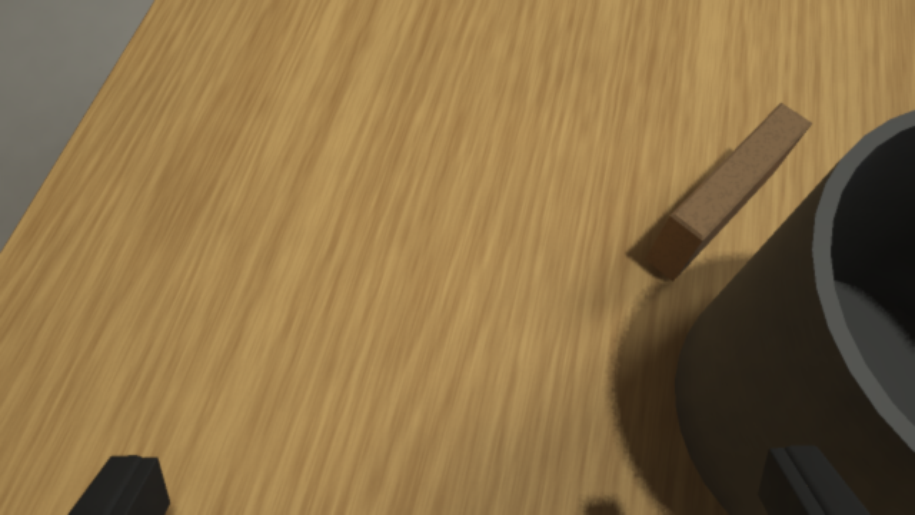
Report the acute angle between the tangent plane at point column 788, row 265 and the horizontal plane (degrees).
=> Approx. 90°.
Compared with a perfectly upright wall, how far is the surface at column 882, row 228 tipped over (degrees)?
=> Approx. 0°.
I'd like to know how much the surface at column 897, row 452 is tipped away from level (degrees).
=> Approx. 90°.
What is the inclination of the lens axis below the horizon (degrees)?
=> Approx. 64°.
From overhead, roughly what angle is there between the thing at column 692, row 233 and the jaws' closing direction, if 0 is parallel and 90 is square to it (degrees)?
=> Approx. 45°.
